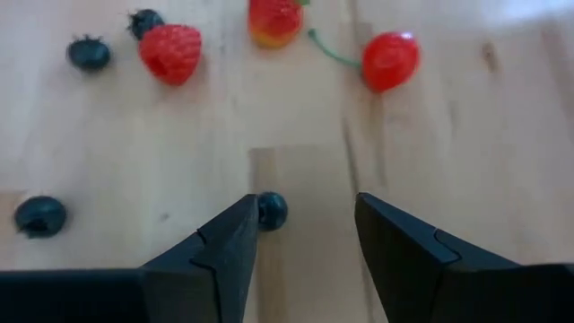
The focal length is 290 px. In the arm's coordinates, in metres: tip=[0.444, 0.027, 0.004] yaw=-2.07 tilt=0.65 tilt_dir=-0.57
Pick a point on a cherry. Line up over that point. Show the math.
Cherry: at (390, 61)
Going straight down, the gripper lands at: (309, 214)
Offset right in the picture ~ 0.034 m
Offset up in the picture ~ 0.063 m
Picture right, in the arm's axes = (cos(yaw), sin(yaw)) = (cos(-2.07), sin(-2.07)) = (-0.479, -0.878)
Picture up, in the arm's axes = (-sin(yaw), cos(yaw)) = (0.878, -0.479)
Move = offset right * picture right + offset up * picture up = 0.034 * (-0.479, -0.878) + 0.063 * (0.878, -0.479) = (0.039, -0.060) m
New position = tip + move = (0.444, 0.027) + (0.039, -0.060) = (0.483, -0.033) m
Distance to move = sqrt(0.039**2 + (-0.060)**2) = 0.072 m
Lined up already (within 0.02 m)? 0.072 >= 0.02, so no
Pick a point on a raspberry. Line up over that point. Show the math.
Raspberry: at (170, 52)
Going straight down, the gripper lands at: (309, 214)
Offset right in the picture ~ -0.056 m
Offset up in the picture ~ 0.059 m
Picture right, in the arm's axes = (cos(yaw), sin(yaw)) = (cos(-2.07), sin(-2.07)) = (-0.479, -0.878)
Picture up, in the arm's axes = (-sin(yaw), cos(yaw)) = (0.878, -0.479)
Move = offset right * picture right + offset up * picture up = -0.056 * (-0.479, -0.878) + 0.059 * (0.878, -0.479) = (0.079, 0.021) m
New position = tip + move = (0.444, 0.027) + (0.079, 0.021) = (0.523, 0.048) m
Distance to move = sqrt(0.079**2 + 0.021**2) = 0.082 m
Lined up already (within 0.02 m)? 0.082 >= 0.02, so no
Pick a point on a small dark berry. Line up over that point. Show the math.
Small dark berry: at (272, 211)
Going straight down, the gripper lands at: (309, 214)
Offset right in the picture ~ -0.015 m
Offset up in the picture ~ 0.001 m
Picture right, in the arm's axes = (cos(yaw), sin(yaw)) = (cos(-2.07), sin(-2.07)) = (-0.479, -0.878)
Picture up, in the arm's axes = (-sin(yaw), cos(yaw)) = (0.878, -0.479)
Move = offset right * picture right + offset up * picture up = -0.015 * (-0.479, -0.878) + 0.001 * (0.878, -0.479) = (0.008, 0.013) m
New position = tip + move = (0.444, 0.027) + (0.008, 0.013) = (0.452, 0.040) m
Distance to move = sqrt(0.008**2 + 0.013**2) = 0.015 m
Lined up already (within 0.02 m)? 0.015 < 0.02, so yes
